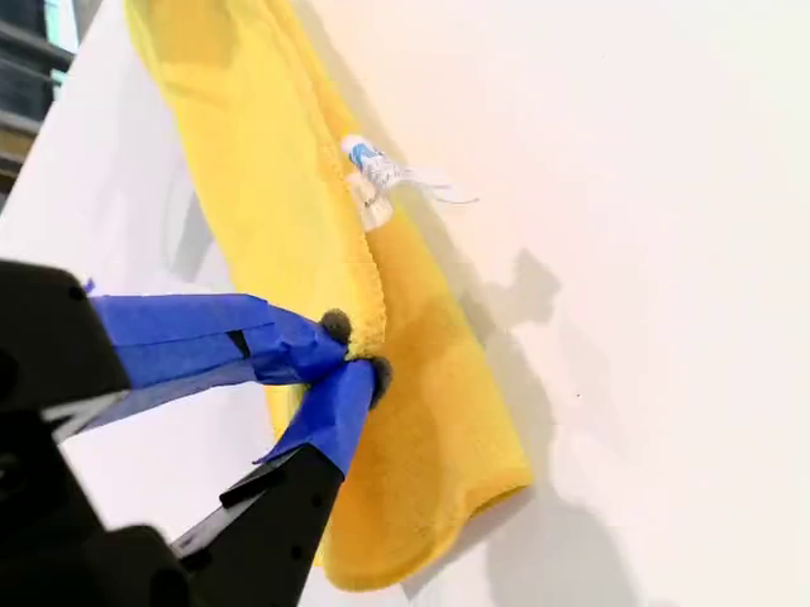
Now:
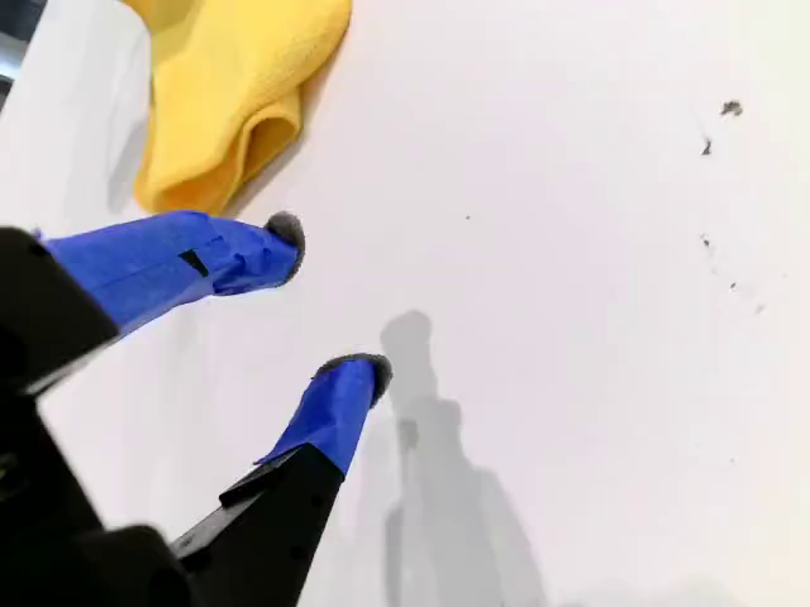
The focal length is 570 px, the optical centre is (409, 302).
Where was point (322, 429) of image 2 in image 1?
on the gripper
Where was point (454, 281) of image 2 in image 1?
[536, 442]
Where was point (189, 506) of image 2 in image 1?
out of view
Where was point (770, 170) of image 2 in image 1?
out of view
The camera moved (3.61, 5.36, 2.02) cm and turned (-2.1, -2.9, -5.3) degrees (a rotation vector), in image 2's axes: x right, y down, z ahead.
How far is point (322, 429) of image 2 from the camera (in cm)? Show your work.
In image 1: it moves with the camera, so can't triangulate
Depth ≈ 11.0 cm
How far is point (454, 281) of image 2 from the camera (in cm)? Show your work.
In image 1: (536, 442)
Lens distortion: small
With the camera's turn undone = (536, 442) rotated by (2.1, 2.9, 5.3) degrees = (553, 434)
Shift in y = 434 - 281 = 153 px
Pixels from centre = 434 - 302 = 132 px
Depth = (focal length · move down - pixels from centre · move ahead) / shift = (570 · 5.36 - 132 · 2.02) / 153 = (3055.2 - 266.64) / 153 = 2788.56 / 153 = 18.2 cm
